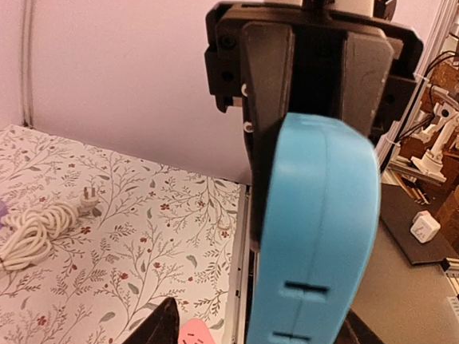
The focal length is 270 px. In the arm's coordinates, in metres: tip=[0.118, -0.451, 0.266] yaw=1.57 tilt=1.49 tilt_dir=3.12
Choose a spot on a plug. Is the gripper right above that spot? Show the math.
Plug: pixel (314, 240)
Where the gripper would land: below the image
Offset right in the image ≈ -0.010 m
Offset up in the image ≈ -0.027 m (measured in the arm's xy plane; from this camera angle, the point appears above the landing spot)
Image right, in the arm's axes = (cos(yaw), sin(yaw)) = (cos(1.57), sin(1.57)) = (0.001, 1.000)
Image up, in the arm's axes = (-sin(yaw), cos(yaw)) = (-1.000, 0.001)
Move = offset right × image right + offset up × image up = -0.010 × (0.001, 1.000) + (-0.027) × (-1.000, 0.001) = (0.027, -0.010) m
Target = tip + move = (0.118, -0.451) + (0.027, -0.010) = (0.145, -0.461) m
Length of the move = √(0.027² + (-0.010)²) = 0.029 m
Lined up (within 0.02 m)? 0.029 ≥ 0.02, so no
